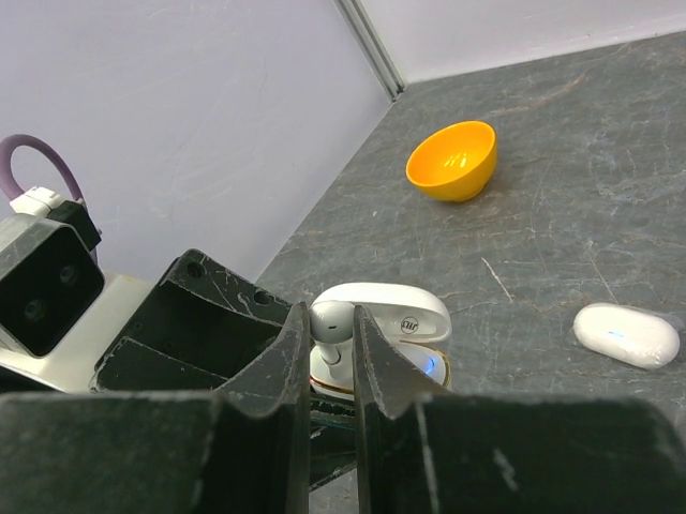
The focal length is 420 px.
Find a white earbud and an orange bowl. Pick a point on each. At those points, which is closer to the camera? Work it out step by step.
White earbud: pixel (329, 316), depth ≈ 15.3 cm
Orange bowl: pixel (451, 166), depth ≈ 53.4 cm
Compare the depths: 15.3 < 53.4
Closer: white earbud
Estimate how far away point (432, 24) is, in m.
0.72
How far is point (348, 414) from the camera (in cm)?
15.1
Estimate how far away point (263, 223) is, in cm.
75.2
